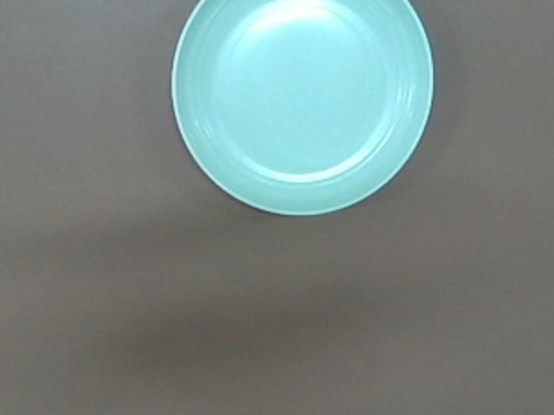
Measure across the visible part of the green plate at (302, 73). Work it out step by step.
Physical size ≈ 19.6 cm
Opposite edges: (174, 81), (433, 81)
Size in the image = 433 − 174 = 259 px
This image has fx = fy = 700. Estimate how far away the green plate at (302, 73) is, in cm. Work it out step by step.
Distance = focal length × physical size ÷ size in the image = 700 × 19.6 ÷ 259 = 53.0 cm
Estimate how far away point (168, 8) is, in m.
0.532
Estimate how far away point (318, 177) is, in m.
0.561
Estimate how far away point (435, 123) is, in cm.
56.3
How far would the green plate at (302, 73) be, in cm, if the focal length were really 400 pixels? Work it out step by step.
Distance = focal length × physical size ÷ size in the image = 400 × 19.6 ÷ 259 = 30.3 cm
